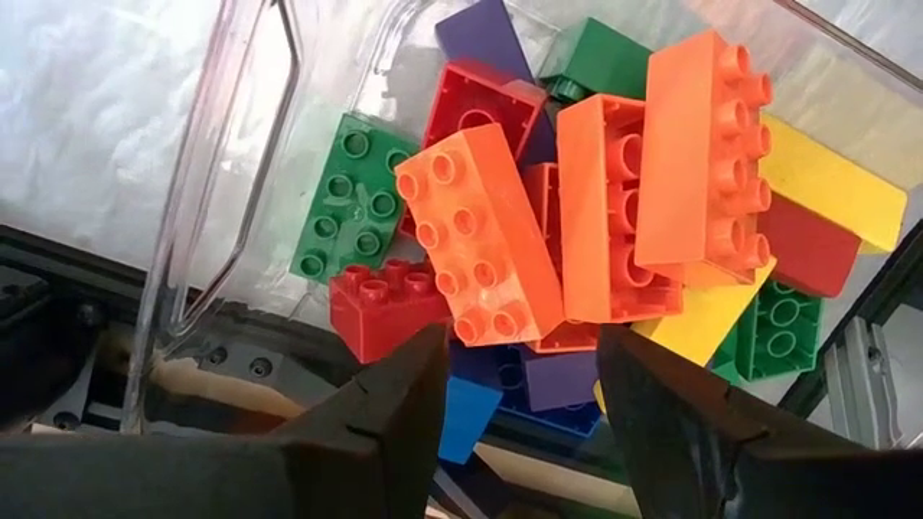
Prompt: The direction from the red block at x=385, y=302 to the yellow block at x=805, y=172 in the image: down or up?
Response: up

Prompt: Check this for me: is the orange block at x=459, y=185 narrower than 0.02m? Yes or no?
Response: no

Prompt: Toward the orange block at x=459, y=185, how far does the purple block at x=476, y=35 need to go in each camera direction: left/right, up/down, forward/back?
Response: 0.006m to the left; 0.058m down; 0.034m back

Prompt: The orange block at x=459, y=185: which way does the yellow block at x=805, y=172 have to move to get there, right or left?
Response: left

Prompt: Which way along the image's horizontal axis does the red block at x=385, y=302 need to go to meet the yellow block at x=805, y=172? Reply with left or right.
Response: right

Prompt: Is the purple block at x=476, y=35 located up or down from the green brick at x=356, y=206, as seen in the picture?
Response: up

